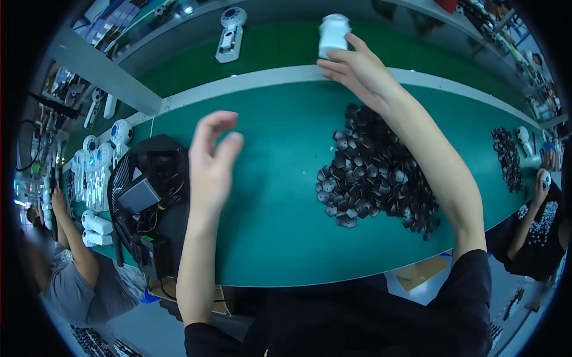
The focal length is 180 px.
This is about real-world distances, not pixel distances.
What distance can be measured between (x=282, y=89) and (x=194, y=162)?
7.95 inches

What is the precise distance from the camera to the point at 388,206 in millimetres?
265

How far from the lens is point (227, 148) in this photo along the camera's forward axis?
0.182m

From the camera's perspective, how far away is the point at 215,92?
0.299m

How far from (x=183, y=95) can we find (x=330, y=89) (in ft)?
0.990

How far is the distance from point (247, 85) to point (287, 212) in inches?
9.45

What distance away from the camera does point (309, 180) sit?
278 mm

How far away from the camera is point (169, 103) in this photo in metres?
0.300

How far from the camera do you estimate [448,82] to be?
0.294 metres

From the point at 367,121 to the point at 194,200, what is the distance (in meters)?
0.275

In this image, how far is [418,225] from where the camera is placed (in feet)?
0.865

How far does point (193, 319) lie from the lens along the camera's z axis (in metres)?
0.203

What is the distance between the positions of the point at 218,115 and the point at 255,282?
0.261 m

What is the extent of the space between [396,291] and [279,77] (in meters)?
0.926

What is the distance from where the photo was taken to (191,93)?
0.303 metres

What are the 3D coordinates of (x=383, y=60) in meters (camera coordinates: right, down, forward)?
(0.186, -0.263, 0.301)

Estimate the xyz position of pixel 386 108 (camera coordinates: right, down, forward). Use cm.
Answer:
(10.7, -8.9, 19.0)

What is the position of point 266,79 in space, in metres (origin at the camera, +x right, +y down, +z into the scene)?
(-0.058, -0.188, 0.298)
